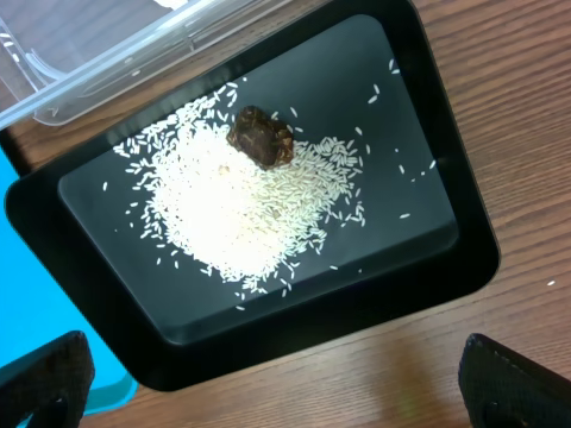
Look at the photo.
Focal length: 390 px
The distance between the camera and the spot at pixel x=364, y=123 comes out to 24.4 cm.
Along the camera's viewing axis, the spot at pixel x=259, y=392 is 34.3 cm out.
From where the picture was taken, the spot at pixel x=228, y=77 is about 23.7 cm away.
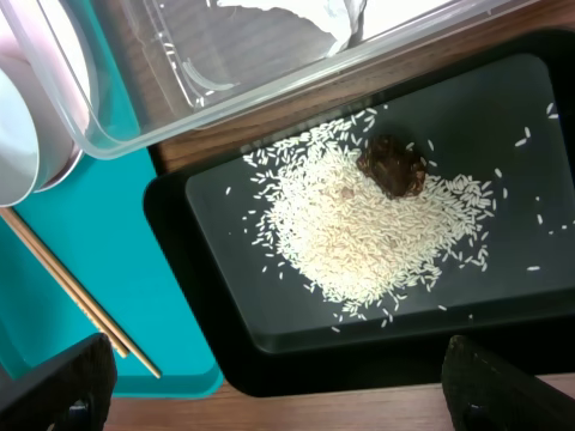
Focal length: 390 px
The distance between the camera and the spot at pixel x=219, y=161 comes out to 28.2 cm.
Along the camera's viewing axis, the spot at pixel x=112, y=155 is 18.7 cm out.
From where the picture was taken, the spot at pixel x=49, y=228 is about 36.2 cm away.
